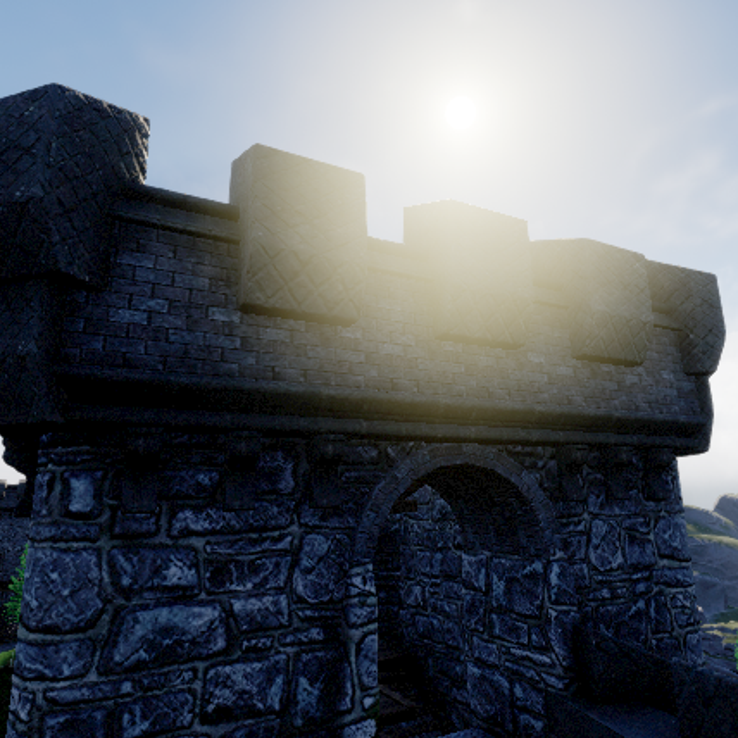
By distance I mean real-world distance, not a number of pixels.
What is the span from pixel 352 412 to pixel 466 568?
455cm

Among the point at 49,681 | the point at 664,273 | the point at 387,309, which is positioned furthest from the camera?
the point at 664,273

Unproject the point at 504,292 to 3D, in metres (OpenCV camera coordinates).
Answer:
(1.83, -1.02, 7.32)

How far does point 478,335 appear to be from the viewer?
23.8ft

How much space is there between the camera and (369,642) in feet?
20.5

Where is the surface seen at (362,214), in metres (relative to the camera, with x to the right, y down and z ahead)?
(-0.05, -1.82, 6.59)

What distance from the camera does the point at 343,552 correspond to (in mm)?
6573

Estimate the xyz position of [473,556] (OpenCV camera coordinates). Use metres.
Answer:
(1.83, 3.23, 9.36)

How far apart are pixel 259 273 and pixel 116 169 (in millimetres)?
1806

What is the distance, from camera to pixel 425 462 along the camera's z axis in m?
7.24

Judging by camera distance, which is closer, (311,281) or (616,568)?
(311,281)

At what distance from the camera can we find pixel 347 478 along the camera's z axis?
6.81 metres

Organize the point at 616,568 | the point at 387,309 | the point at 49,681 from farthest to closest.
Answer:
the point at 616,568, the point at 387,309, the point at 49,681

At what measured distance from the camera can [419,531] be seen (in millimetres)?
14007

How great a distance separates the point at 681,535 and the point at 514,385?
4.55 metres

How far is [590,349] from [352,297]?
12.9ft

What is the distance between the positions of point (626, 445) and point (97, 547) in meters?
7.47

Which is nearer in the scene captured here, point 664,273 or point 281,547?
point 281,547

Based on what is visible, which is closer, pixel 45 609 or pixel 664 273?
pixel 45 609

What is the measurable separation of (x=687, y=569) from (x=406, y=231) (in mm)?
7396

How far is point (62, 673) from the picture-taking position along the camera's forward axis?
5.17m

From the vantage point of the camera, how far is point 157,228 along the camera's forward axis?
601 cm

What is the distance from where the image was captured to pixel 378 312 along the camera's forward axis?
22.9ft
